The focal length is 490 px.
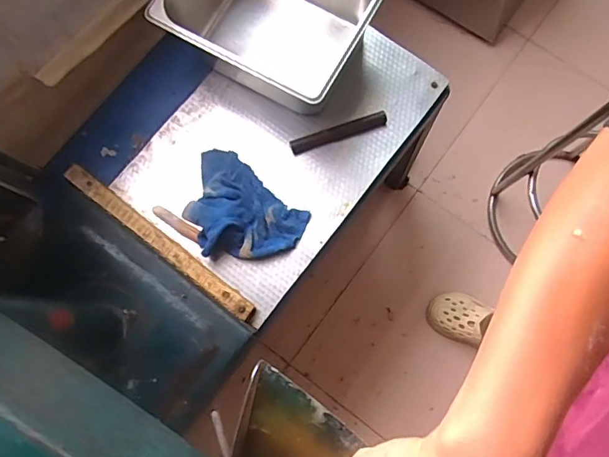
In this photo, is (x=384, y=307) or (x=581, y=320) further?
(x=384, y=307)

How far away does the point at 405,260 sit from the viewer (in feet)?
4.409

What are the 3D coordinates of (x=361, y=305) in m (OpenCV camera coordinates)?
(0.156, 0.211, 1.349)

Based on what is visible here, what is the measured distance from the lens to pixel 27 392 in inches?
7.94

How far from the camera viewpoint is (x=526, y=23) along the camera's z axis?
150.4cm

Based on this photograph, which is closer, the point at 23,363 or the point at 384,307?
the point at 23,363

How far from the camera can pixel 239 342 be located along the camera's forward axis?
31.90 inches

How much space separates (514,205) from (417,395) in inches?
23.19

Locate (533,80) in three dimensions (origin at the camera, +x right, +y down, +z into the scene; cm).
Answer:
(66.7, -43.0, 140.5)

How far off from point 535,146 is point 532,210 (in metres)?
0.313

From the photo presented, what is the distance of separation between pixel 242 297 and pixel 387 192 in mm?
699

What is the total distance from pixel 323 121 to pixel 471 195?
0.656 metres

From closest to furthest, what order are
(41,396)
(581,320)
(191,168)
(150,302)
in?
1. (41,396)
2. (581,320)
3. (150,302)
4. (191,168)

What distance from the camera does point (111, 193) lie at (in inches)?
34.99

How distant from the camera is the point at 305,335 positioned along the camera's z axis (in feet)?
4.412

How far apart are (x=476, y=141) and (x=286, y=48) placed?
0.697 m

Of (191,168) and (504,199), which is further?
(504,199)

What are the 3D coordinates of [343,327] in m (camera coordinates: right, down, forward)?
(0.106, 0.270, 1.349)

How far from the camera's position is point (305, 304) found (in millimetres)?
1351

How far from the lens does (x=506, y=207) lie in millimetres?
1366

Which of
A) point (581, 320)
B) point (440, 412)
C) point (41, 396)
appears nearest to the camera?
point (41, 396)

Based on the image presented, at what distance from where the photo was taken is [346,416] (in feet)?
4.247

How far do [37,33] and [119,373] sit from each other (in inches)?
21.99
